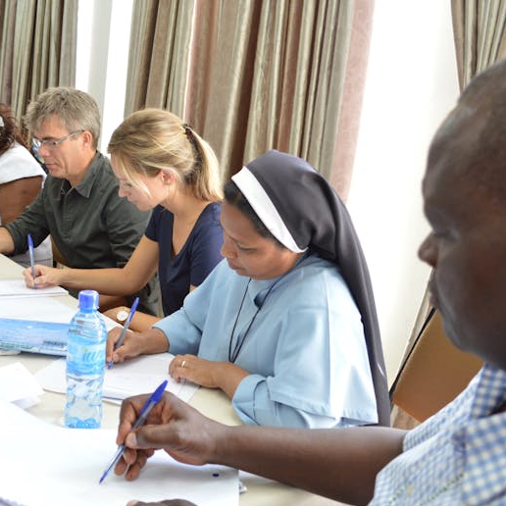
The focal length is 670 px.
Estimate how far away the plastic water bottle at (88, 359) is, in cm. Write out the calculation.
Edges: (89, 290), (82, 429)
Actual size ~ 27.1 cm
Size in the image = sqrt((89 - 82)**2 + (429 - 290)**2) = 139 px
Distance from the camera = focal length * actual size / size in the image = 670 * 27.1 / 139 = 130.6 cm
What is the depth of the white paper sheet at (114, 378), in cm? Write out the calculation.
Edges: (42, 388), (197, 388)
Actual size ~ 35.3 cm
Size in the image = 197 - 42 = 155 px
Distance from the camera = focal length * actual size / size in the image = 670 * 35.3 / 155 = 152.6 cm
